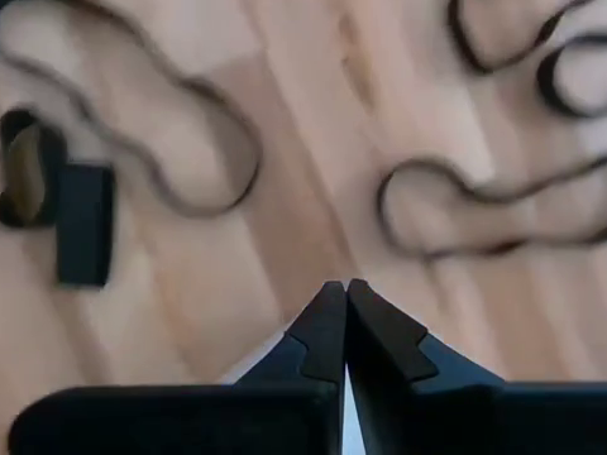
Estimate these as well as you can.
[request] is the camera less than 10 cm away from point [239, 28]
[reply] nope
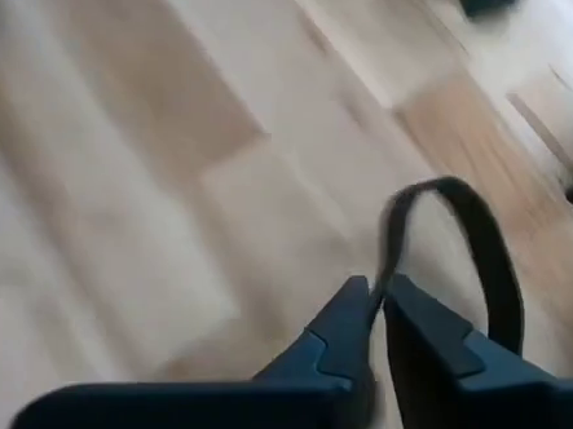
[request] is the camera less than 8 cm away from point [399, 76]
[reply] nope
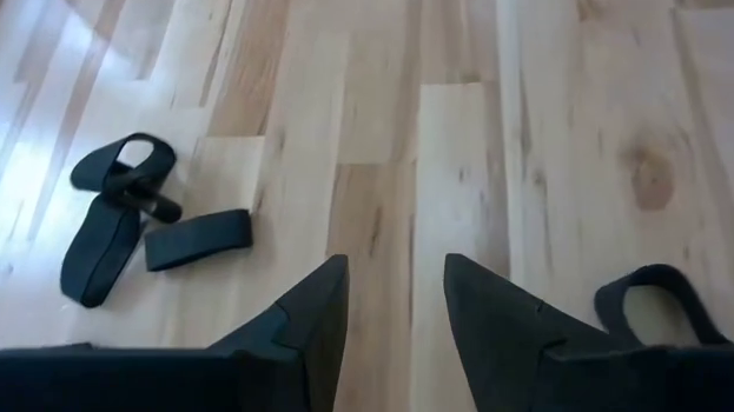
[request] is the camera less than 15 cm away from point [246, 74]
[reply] nope
